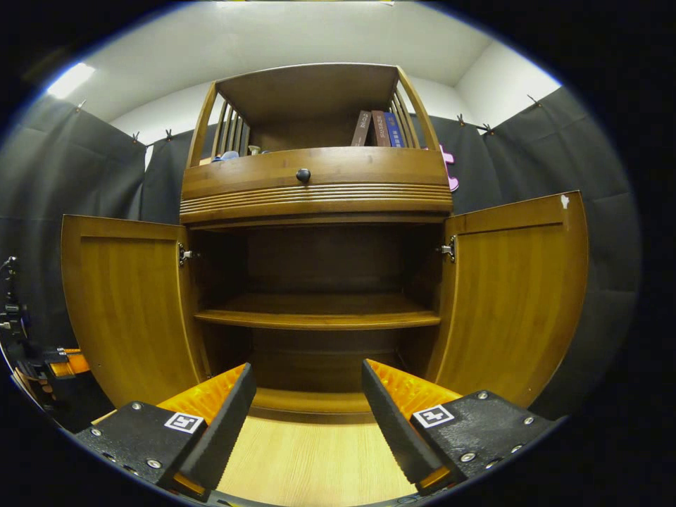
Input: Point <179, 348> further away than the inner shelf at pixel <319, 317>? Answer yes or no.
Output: No.
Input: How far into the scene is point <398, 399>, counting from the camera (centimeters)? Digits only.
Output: 9.6
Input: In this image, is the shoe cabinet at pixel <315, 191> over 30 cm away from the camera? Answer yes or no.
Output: Yes.
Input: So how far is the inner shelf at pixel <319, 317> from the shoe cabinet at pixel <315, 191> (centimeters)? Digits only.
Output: 32.4
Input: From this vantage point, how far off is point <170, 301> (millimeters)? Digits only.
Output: 353
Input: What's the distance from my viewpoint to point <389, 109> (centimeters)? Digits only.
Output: 75.0
